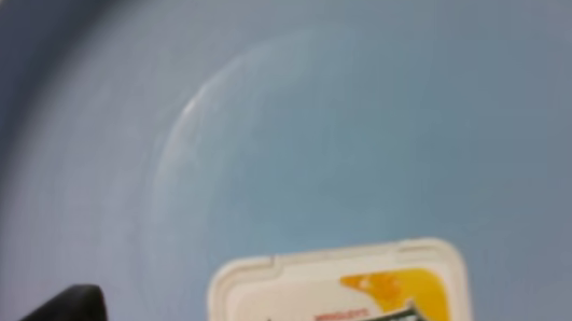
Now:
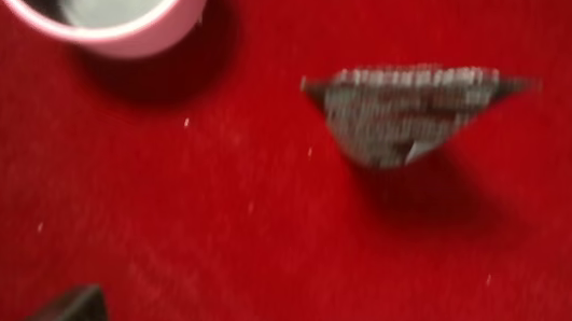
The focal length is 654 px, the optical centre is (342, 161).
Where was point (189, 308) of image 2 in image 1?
out of view
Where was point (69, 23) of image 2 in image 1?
out of view
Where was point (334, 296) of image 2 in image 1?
out of view
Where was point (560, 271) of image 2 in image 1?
out of view
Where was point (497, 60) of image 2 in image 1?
out of view
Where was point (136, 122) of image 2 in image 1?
out of view
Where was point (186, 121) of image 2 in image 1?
out of view
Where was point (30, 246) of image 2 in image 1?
out of view
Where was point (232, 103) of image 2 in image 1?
out of view
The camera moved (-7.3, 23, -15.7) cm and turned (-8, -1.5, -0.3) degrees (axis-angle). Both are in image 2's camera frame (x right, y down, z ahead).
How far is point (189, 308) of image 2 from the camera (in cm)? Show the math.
Same point in image 1: out of view, so can't triangulate
Depth ≈ 32.3 cm
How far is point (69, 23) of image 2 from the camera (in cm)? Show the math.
Same point in image 1: out of view, so can't triangulate
Depth ≈ 32.1 cm
